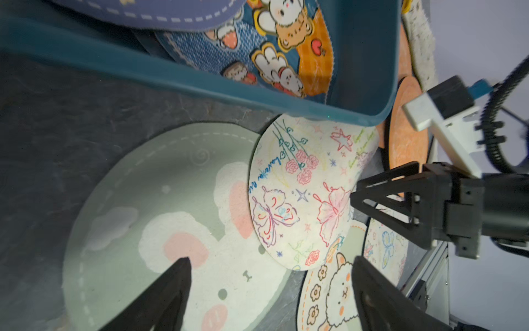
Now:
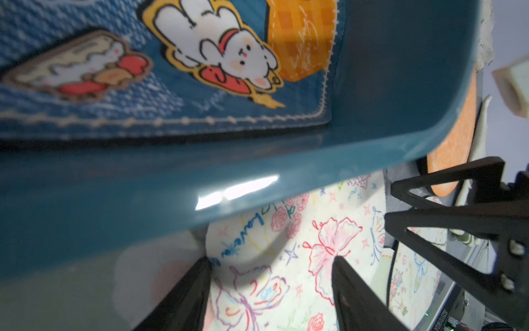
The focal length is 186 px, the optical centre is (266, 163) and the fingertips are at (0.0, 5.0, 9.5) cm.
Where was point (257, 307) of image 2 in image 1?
[275, 218]
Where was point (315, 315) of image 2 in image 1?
[315, 250]
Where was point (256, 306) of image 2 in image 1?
[275, 216]
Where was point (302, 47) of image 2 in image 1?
[314, 79]
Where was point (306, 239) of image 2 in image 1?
[316, 192]
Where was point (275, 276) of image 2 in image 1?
[288, 202]
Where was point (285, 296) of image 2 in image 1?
[295, 224]
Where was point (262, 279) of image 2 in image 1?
[279, 199]
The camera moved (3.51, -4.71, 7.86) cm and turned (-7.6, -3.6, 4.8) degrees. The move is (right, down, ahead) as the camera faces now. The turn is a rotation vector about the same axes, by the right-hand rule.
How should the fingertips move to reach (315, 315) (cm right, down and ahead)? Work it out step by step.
Match in image 1: (315, 250)
Lens distortion: small
With the camera's turn undone = (315, 250) rotated by (7.6, 3.6, -4.8) degrees = (331, 218)
Parallax in y = 218 - 315 = -97 px
Pixels from centre = 218 - 163 = 55 px
Depth = (focal length * move down - pixels from centre * move ahead) / parallax = (186 * (-4.71) - 55 * 7.86) / (-97) = (-876.06 - 432.3) / (-97) = -1308.36 / (-97) = 13.5 cm
Right of the camera ≈ 3.6 cm
Down from the camera ≈ 10.4 cm
Offset = (right, down, depth) - fingertips = (3.6, 10.4, 13.5) - (0.0, 5.0, 9.5) = (3.6, 5.4, 4.0) cm
Between the fingers? no
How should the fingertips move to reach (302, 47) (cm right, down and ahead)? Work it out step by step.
Match in image 1: (314, 79)
Lens distortion: small, but non-square pixels can throw off triangulation
Depth by eye ≈ 10.4 cm
Right of the camera ≈ 2.0 cm
Down from the camera ≈ -6.0 cm
Offset = (right, down, depth) - fingertips = (2.0, -6.0, 10.4) - (0.0, 5.0, 9.5) = (2.0, -11.0, 0.9) cm
Between the fingers? no
